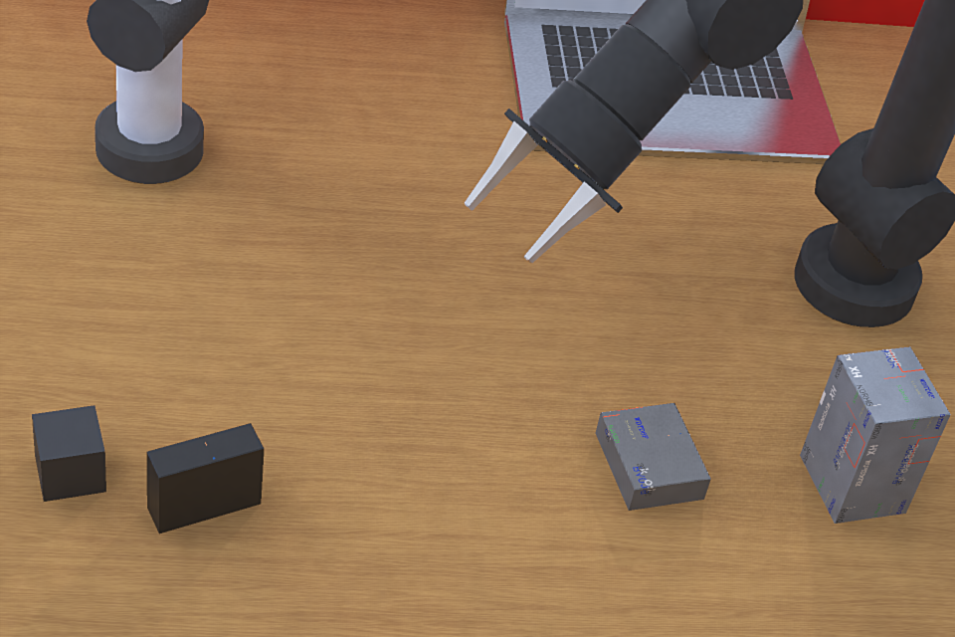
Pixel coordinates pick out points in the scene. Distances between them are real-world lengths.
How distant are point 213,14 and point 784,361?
72.9 cm

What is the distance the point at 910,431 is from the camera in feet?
4.74

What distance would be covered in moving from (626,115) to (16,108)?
0.71m

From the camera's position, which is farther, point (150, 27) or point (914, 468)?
point (150, 27)

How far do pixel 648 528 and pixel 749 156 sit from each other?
518mm

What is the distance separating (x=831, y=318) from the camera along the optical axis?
1691 millimetres

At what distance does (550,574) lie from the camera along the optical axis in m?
1.44

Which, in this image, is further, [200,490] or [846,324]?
[846,324]

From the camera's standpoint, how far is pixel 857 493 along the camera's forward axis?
1488 mm

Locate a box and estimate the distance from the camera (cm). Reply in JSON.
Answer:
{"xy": [652, 456], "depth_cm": 150.4}

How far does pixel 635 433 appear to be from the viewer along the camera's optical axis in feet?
4.99

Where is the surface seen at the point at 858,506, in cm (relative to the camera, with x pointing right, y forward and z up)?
(32.0, 150.2, -15.8)

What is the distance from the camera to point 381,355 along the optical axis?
1589 millimetres

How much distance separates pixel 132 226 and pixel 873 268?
693mm

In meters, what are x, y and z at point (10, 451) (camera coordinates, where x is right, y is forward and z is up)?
(-0.381, 1.460, -0.108)

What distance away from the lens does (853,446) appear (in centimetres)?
146.6

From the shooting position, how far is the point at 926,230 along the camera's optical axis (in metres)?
1.63
